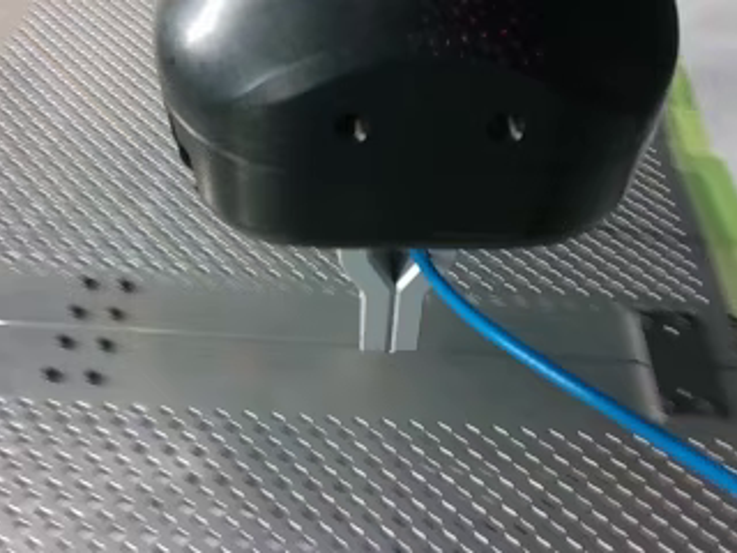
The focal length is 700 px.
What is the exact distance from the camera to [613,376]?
542mm

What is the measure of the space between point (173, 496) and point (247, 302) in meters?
0.170

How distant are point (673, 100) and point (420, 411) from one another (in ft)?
1.664

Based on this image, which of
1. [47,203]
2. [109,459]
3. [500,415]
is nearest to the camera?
[109,459]

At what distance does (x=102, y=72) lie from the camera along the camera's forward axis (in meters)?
0.770

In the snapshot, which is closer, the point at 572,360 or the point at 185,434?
the point at 185,434

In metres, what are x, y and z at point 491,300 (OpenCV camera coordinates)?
(0.102, 0.020, 0.584)

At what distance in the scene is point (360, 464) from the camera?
47.6 centimetres

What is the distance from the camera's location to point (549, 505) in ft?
1.535

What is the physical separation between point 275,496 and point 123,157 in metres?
0.384

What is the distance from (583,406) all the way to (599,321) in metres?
0.086

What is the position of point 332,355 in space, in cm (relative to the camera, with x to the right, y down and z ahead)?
(-2.7, 6.1, 53.6)

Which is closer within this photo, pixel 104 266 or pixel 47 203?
pixel 104 266

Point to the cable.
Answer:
(593,397)

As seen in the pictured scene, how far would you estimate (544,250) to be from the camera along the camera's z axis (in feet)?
2.062

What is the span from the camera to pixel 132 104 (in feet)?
2.409

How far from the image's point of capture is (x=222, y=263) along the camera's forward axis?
0.592 m

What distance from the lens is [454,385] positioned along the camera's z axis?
0.526 metres
